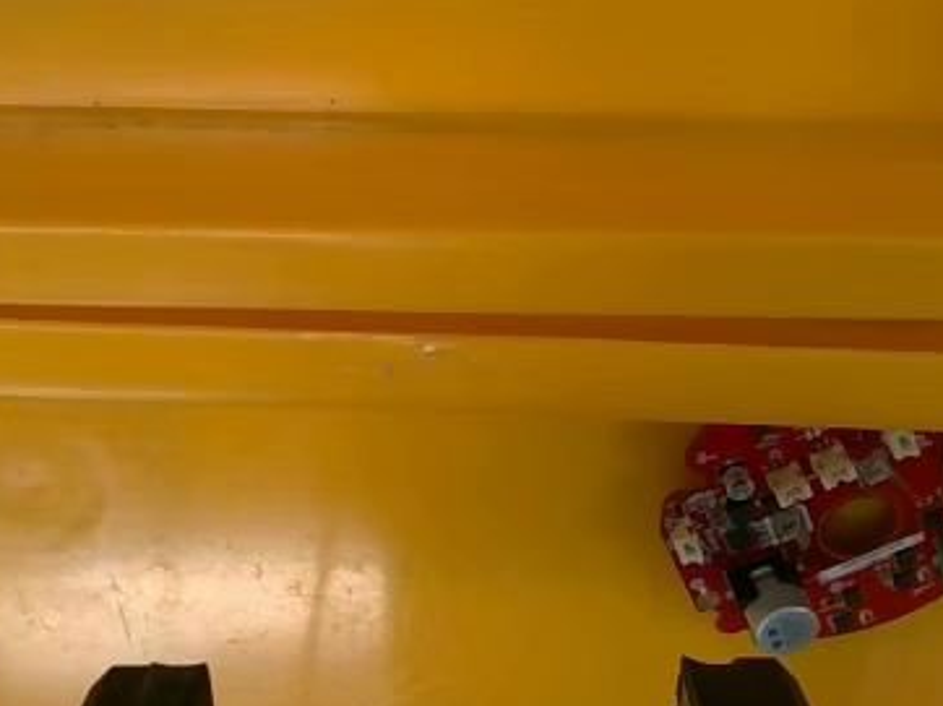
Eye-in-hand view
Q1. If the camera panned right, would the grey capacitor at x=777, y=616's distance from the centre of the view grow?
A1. No

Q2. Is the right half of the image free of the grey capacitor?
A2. No

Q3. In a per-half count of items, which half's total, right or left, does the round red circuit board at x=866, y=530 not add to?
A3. Left

